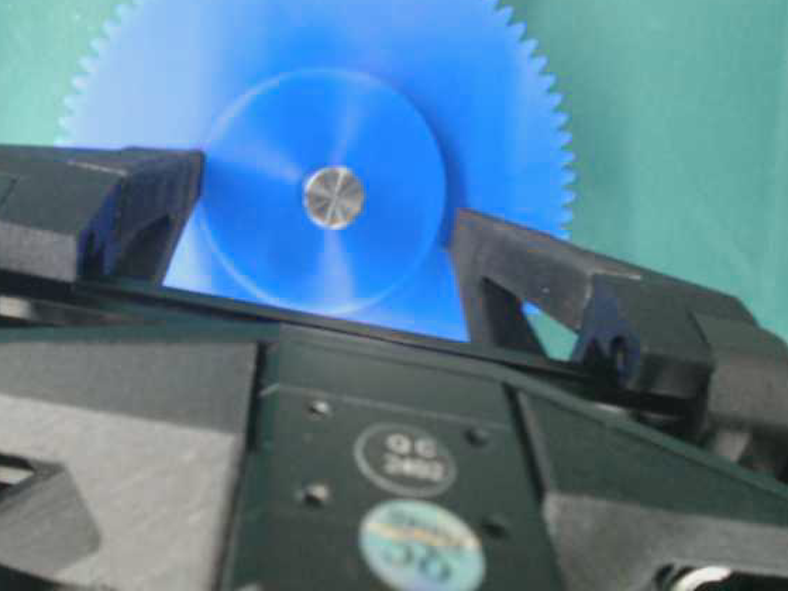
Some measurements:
By my estimate, the blue toothed gear is 17.3 centimetres from the camera.
The width across the silvery round shaft works out to 1.2 centimetres.
The silvery round shaft located at (331, 195) lies at a distance from the blue toothed gear located at (320, 41) of about 2.9 centimetres.
The silvery round shaft is at a depth of 17.5 centimetres.
